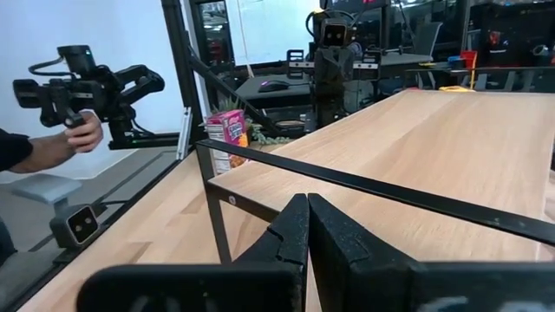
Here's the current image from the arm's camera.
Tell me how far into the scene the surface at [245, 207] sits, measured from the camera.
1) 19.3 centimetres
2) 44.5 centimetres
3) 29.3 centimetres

1) 19.3 centimetres

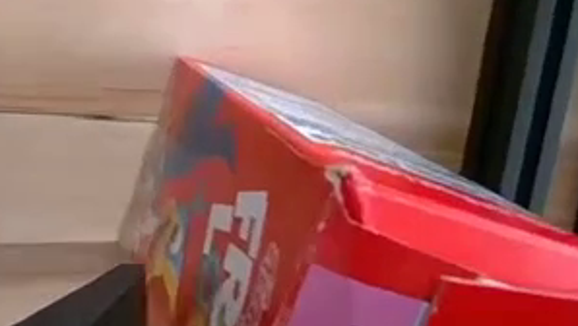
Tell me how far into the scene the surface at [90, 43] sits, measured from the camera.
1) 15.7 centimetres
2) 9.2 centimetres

1) 15.7 centimetres

